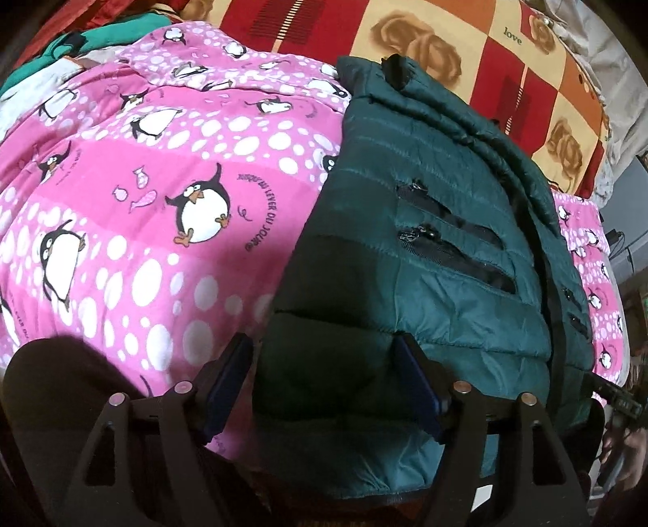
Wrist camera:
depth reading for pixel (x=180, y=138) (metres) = 0.15
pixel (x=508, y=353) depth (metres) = 0.12
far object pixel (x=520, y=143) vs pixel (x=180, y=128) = pixel (x=520, y=143)
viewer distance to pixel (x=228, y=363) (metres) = 0.09
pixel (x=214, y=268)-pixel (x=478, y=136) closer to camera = pixel (x=214, y=268)
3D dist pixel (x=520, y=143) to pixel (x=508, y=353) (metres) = 0.57
